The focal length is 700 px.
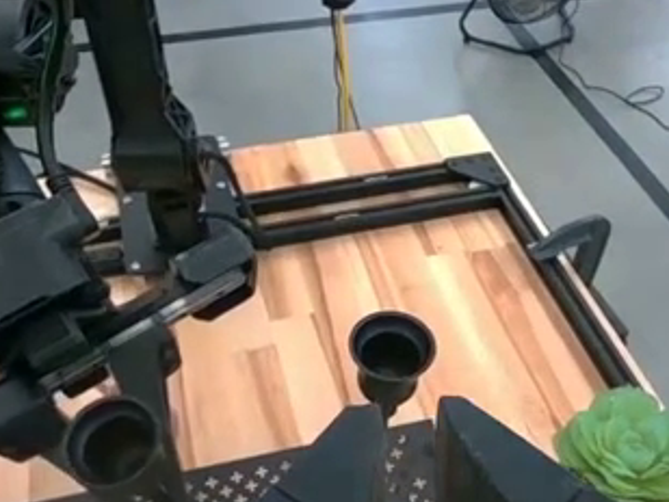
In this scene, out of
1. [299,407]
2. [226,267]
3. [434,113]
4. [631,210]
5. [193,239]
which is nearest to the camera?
[226,267]

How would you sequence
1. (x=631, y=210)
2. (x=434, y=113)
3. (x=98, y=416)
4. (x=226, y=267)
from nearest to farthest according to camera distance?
(x=98, y=416) → (x=226, y=267) → (x=631, y=210) → (x=434, y=113)

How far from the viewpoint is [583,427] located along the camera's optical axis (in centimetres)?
45.5

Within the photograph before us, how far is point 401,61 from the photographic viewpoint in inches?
105.90

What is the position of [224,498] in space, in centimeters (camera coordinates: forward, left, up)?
(43.0, 6.9, -15.5)

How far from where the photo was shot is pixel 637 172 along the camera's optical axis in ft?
7.323

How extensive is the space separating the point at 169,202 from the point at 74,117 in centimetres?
187.0

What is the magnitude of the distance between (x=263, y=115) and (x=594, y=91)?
1.190 metres

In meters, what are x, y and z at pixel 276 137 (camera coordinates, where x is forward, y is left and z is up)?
(2.328, 0.190, 0.365)

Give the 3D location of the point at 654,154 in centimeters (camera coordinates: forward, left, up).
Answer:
(229.8, -104.6, 31.2)

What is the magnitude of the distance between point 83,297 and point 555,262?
57.2 centimetres

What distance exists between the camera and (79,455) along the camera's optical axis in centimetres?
28.1

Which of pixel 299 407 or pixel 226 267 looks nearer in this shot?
pixel 226 267

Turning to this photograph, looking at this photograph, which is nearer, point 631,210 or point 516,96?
point 631,210

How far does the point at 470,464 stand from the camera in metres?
0.085

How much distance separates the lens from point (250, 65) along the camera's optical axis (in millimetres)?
2633

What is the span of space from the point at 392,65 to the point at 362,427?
2.676m

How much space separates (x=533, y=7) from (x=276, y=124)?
3.734ft

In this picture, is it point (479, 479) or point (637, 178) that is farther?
point (637, 178)

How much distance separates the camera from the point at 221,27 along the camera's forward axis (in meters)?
2.838

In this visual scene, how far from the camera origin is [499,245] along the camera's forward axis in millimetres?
789

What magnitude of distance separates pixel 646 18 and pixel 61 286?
3.193 meters

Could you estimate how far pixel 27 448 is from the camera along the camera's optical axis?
0.944 feet
